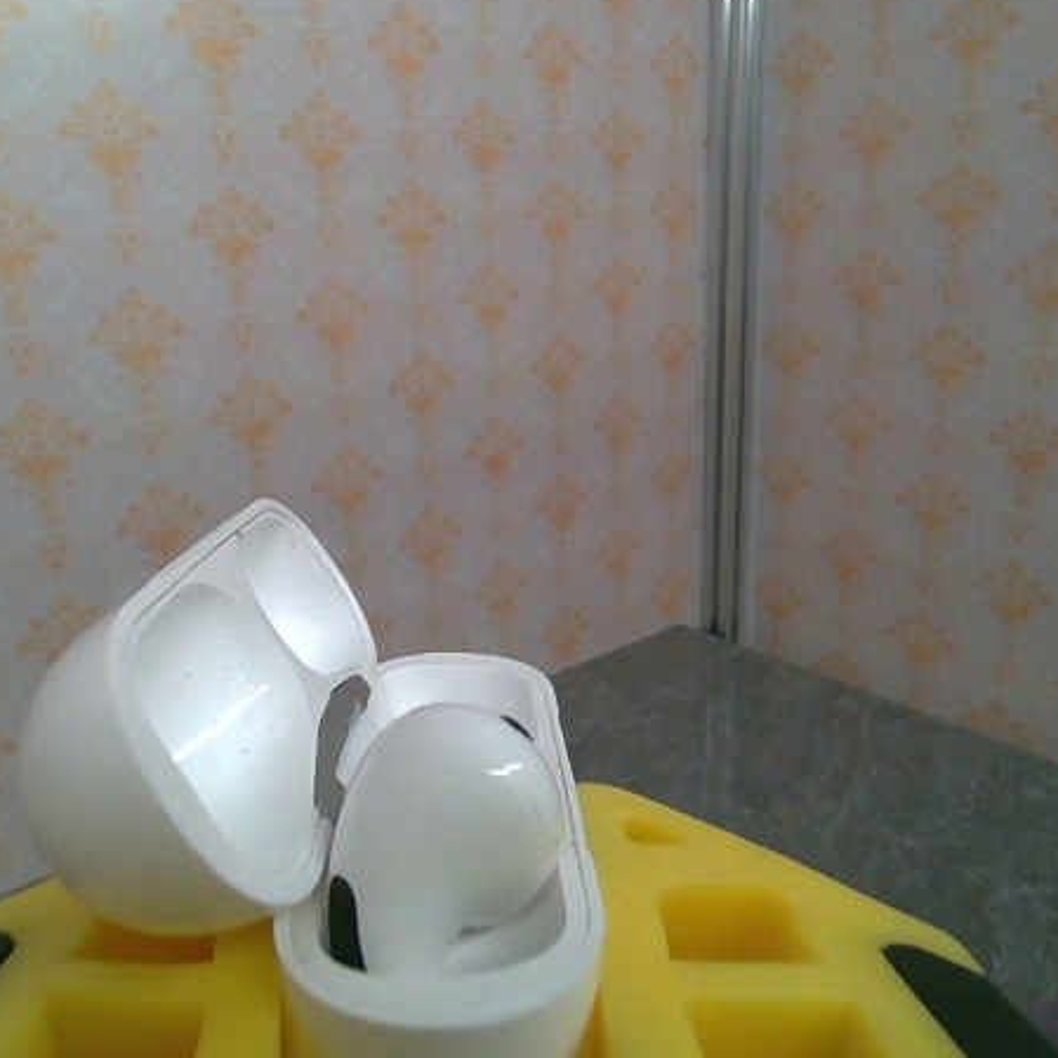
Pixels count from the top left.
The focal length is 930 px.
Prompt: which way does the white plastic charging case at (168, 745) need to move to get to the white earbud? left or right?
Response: right

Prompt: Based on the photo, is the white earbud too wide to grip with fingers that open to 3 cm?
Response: nope

